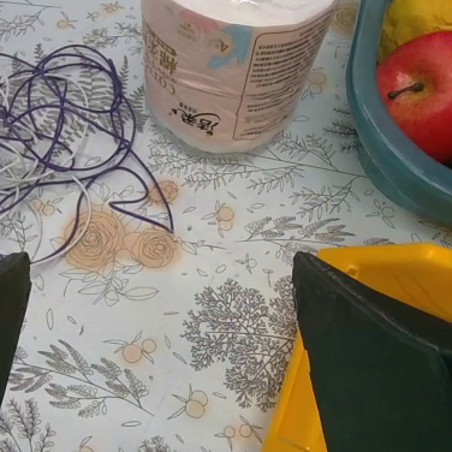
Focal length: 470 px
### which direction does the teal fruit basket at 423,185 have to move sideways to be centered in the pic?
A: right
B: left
B

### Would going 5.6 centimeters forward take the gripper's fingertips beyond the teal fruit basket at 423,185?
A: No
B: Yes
A

